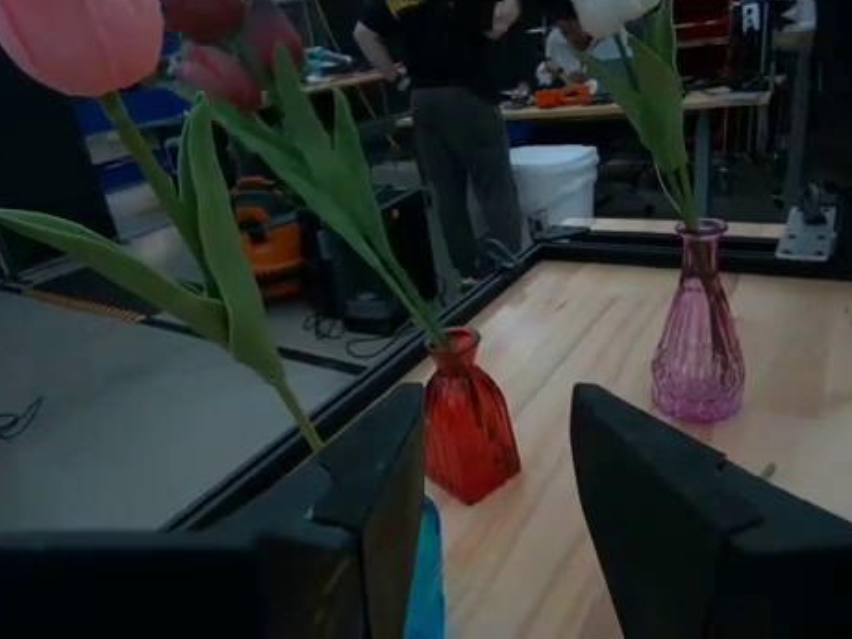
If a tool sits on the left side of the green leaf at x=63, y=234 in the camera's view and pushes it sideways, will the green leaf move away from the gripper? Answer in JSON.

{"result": "no"}

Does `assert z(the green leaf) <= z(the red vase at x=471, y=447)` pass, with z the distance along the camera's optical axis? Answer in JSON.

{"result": "yes"}

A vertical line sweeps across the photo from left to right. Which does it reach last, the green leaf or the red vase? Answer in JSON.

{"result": "the red vase"}

